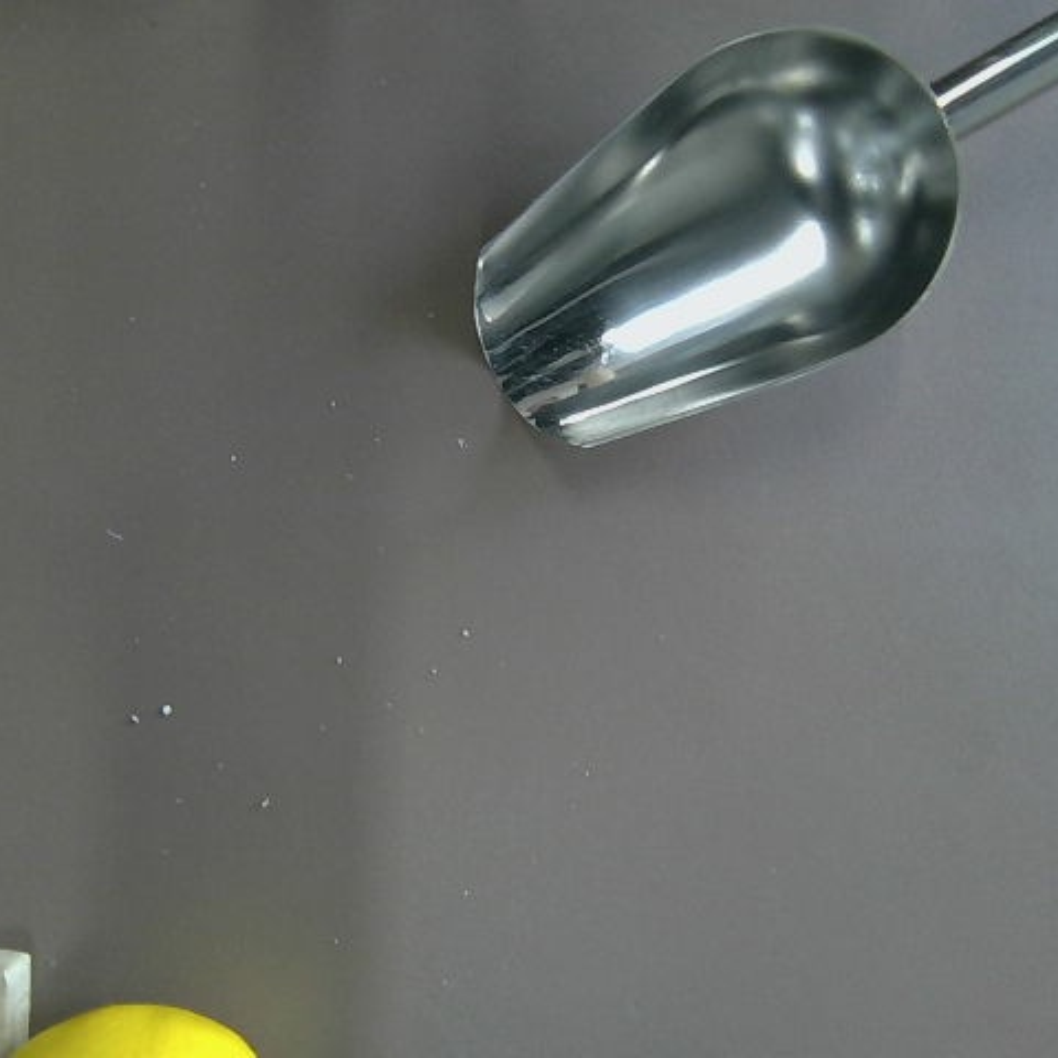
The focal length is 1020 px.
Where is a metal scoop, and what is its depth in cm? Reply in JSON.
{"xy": [730, 219], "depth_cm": 31.4}
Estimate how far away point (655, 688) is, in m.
0.341
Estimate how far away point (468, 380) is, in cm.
33.9
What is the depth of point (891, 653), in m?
0.341
